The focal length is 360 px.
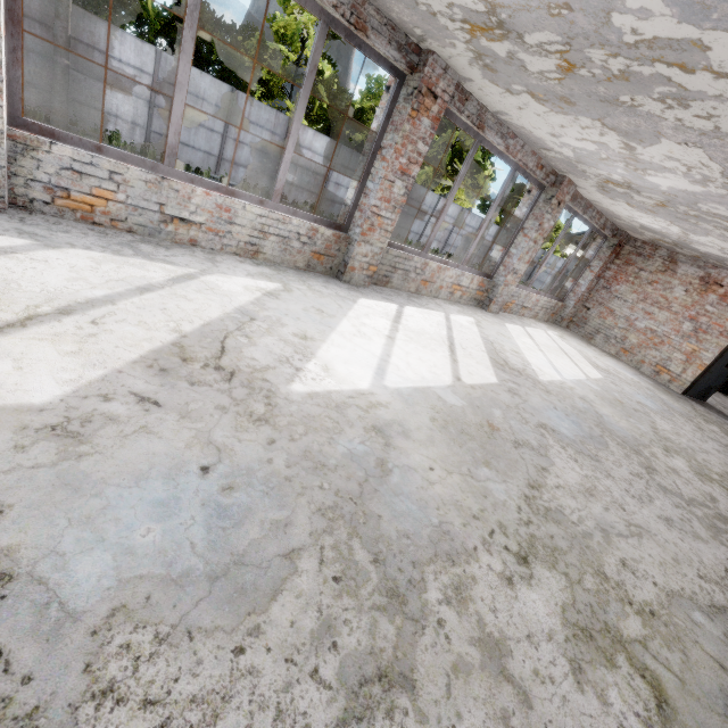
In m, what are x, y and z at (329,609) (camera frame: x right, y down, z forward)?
(-0.15, 1.03, 1.53)

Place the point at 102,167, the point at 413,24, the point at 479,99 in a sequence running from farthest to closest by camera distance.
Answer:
1. the point at 479,99
2. the point at 413,24
3. the point at 102,167

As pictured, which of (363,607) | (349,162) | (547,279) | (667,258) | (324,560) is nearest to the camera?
(363,607)

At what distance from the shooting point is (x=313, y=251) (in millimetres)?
5559

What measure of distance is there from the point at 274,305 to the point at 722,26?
157 inches

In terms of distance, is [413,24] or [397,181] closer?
[413,24]

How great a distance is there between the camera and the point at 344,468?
2.29 m

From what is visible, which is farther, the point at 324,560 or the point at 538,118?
the point at 538,118

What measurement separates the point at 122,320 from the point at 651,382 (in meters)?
11.8

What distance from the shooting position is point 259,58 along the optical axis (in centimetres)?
1817

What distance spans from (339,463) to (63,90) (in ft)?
56.7

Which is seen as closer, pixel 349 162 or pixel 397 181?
pixel 397 181

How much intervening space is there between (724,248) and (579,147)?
15.2 feet

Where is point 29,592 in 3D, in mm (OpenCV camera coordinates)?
(-1104, 751, 1199)

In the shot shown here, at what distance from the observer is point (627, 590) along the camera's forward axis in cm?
237

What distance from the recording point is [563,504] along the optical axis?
294 centimetres

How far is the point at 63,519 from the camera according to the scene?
142cm

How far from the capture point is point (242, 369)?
276 centimetres

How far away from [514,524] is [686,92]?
3.88m

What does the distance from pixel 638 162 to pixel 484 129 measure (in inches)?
91.1

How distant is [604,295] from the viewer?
37.6ft

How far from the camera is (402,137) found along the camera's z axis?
5047 mm

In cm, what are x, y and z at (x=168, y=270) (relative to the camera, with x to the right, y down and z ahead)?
(-199, -96, 372)
